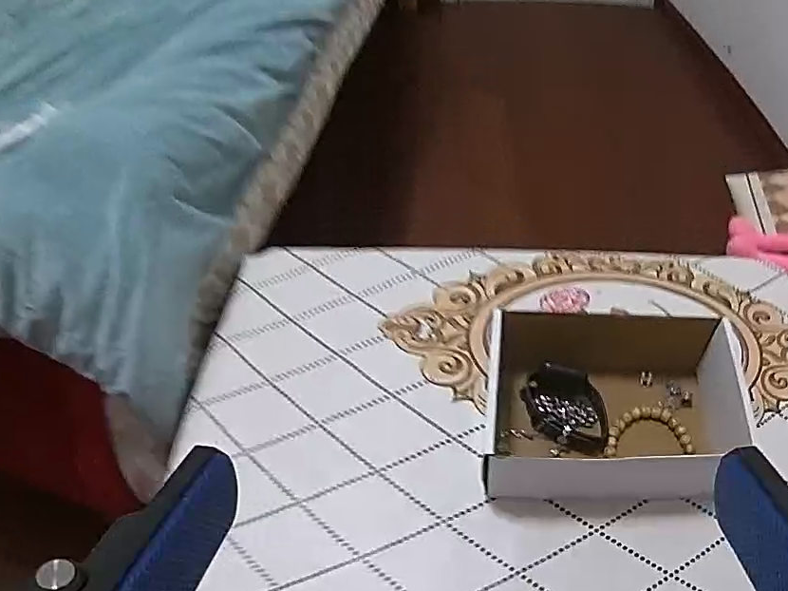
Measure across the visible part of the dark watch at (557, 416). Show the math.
Actual size ≈ 5.6 cm
Opposite edges: (536, 431), (597, 390)
Apparent size = √((597 - 536)² + (431 - 390)²) = 73 px
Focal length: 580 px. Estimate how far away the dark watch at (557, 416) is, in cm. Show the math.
Distance from the camera = focal length · actual size / apparent size = 580 · 5.6 / 73 = 44.5 cm
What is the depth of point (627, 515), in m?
0.380
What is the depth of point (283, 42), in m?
0.718
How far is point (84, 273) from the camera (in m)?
0.388
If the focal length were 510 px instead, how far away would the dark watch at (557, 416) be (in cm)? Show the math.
Distance from the camera = focal length · actual size / apparent size = 510 · 5.6 / 73 = 39.1 cm
